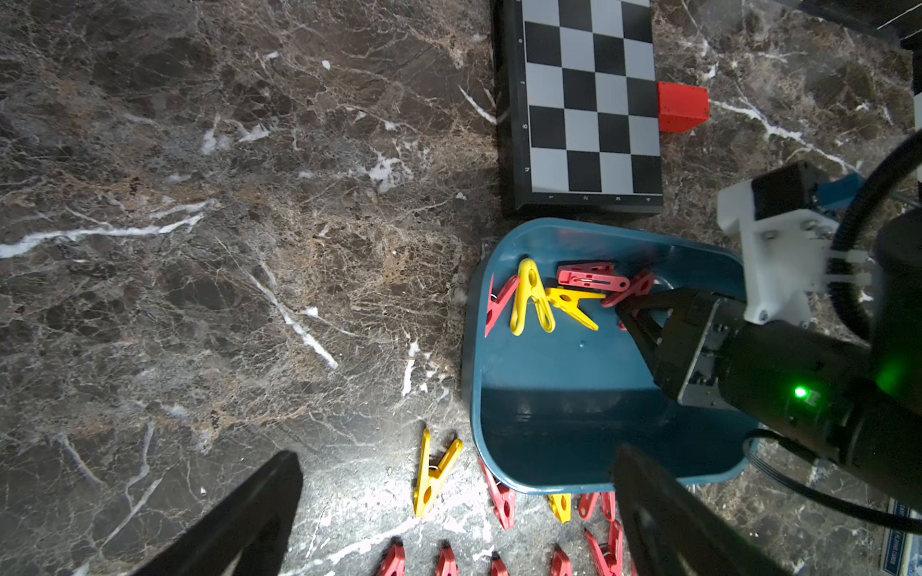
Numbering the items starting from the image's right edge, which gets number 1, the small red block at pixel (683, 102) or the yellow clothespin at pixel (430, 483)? the small red block
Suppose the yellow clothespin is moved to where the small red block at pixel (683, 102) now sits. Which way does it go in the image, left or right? right
